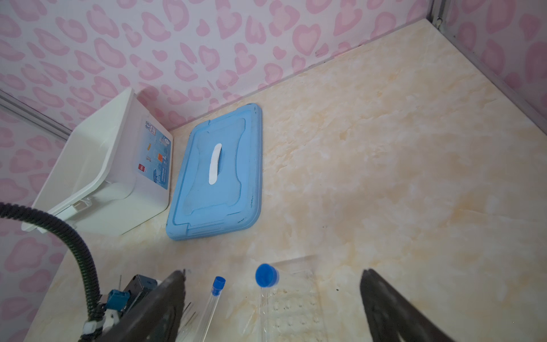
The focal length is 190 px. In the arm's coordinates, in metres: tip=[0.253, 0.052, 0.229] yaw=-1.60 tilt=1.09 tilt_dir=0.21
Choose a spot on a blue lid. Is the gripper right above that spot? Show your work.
Blue lid: pixel (217, 207)
Going straight down, the gripper lands at: (337, 294)
Gap right in the image: about -0.220 m
Gap up in the image: about 0.155 m
Image right, in the arm's axes = (cos(yaw), sin(yaw)) = (cos(-1.60), sin(-1.60)) = (-0.029, -1.000)
Image up, in the arm's axes = (-sin(yaw), cos(yaw)) = (1.000, -0.029)
Move = gap right * image right + gap up * image up = -0.220 * (-0.029, -1.000) + 0.155 * (1.000, -0.029) = (0.161, 0.216) m
Goal = tip + move = (0.253, 0.052) + (0.161, 0.216) = (0.414, 0.268) m
Length of the move = sqrt(0.161^2 + 0.216^2) = 0.269 m
Lined up (within 0.02 m)? 0.269 >= 0.02, so no
